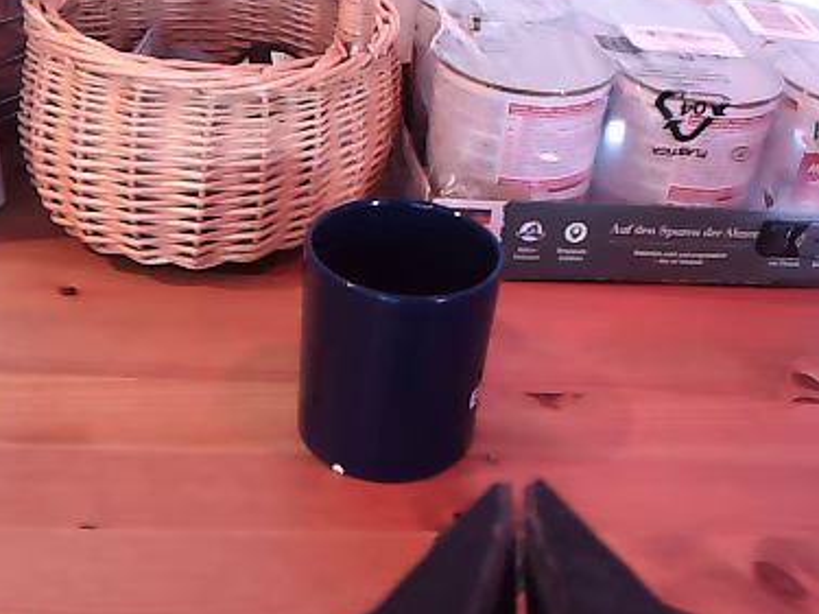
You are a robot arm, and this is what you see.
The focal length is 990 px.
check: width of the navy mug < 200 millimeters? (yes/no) yes
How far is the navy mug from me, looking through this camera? From the lens, the navy mug is about 382 millimeters away.
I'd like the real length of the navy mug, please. The longest side of the navy mug is approximately 123 millimeters.
